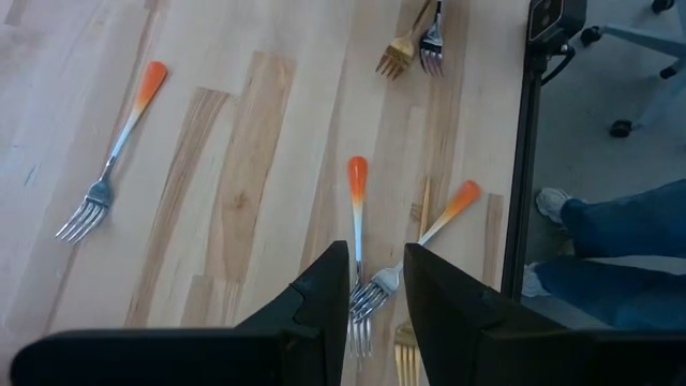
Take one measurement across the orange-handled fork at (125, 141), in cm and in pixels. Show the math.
Physical span ≈ 17.1 cm
Endpoints: (72, 240), (165, 69)
Apparent span = √((165 − 72)² + (240 − 69)²) = 195 px
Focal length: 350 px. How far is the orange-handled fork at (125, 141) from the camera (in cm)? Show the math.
Depth = focal length × physical span ÷ apparent span = 350 × 17.1 ÷ 195 = 30.7 cm
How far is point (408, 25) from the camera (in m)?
0.358
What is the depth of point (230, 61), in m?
0.331
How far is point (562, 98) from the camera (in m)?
1.306
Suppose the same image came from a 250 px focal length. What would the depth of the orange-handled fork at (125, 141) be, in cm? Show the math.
Depth = focal length × physical span ÷ apparent span = 250 × 17.1 ÷ 195 = 21.9 cm
